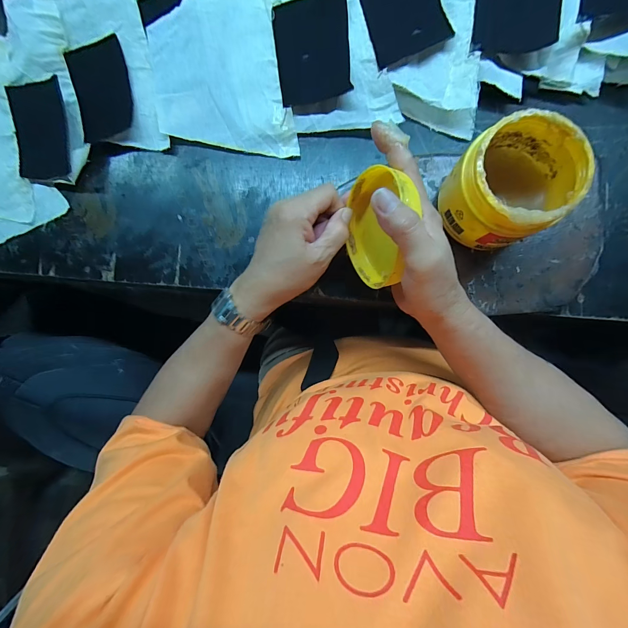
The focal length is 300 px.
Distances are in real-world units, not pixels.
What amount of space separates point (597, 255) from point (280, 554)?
39.2 centimetres

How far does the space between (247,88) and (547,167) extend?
32.1cm

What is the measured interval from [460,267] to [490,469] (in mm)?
202

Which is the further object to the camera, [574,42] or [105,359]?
[105,359]

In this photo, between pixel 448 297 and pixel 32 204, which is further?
pixel 32 204

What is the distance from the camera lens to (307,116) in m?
0.343

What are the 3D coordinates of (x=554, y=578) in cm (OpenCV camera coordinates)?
(11.2, 12.3, 14.1)

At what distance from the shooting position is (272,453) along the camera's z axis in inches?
8.66

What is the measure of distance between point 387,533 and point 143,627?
125 mm

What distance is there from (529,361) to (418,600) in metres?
0.202

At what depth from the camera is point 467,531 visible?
0.167 m

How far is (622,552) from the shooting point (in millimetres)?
153

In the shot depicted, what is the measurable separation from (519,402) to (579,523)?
10.6 cm

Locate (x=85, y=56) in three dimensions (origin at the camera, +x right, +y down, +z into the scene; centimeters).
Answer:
(-26.6, -29.9, 35.2)

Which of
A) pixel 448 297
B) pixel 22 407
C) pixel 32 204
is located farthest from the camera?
pixel 22 407

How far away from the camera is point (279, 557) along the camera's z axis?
15.6 cm

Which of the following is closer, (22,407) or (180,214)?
(180,214)

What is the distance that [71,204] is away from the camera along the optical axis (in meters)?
0.376

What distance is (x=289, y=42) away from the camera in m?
0.327

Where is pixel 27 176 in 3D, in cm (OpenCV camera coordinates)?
(-34.9, -16.7, 37.0)

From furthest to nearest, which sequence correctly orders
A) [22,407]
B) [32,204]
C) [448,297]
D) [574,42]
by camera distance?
[22,407] > [32,204] > [574,42] > [448,297]

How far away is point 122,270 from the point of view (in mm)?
377

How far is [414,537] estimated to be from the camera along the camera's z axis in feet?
0.552
